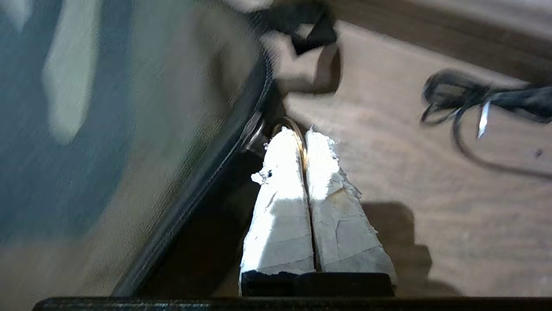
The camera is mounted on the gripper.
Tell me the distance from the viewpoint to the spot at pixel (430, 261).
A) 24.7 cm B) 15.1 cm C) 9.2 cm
A
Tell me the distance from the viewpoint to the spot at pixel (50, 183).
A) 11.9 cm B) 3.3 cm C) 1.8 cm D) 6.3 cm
A
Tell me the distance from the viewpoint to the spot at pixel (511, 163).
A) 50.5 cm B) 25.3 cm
B
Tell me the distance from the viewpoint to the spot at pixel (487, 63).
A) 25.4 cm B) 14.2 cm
A
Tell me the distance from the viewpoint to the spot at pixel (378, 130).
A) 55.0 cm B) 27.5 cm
B
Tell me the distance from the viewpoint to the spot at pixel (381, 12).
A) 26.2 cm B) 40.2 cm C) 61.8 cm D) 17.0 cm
A
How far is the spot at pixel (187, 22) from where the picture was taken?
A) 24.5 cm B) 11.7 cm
B
